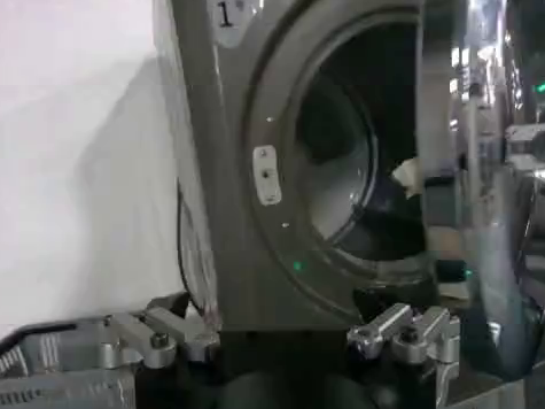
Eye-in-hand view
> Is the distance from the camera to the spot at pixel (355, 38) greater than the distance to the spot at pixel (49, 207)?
Nope.
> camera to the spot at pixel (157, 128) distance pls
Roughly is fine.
Roughly 124cm.
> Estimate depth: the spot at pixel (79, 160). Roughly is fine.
Around 116cm.
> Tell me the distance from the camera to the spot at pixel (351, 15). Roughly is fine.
About 58cm.
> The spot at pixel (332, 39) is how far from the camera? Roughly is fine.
The camera is 58cm from the spot at pixel (332, 39).
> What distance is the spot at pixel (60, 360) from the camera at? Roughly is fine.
About 89cm from the camera.
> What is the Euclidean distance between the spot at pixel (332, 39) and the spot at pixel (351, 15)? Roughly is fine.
The distance is about 5cm.
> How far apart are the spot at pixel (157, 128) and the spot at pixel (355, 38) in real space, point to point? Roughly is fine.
Around 80cm.
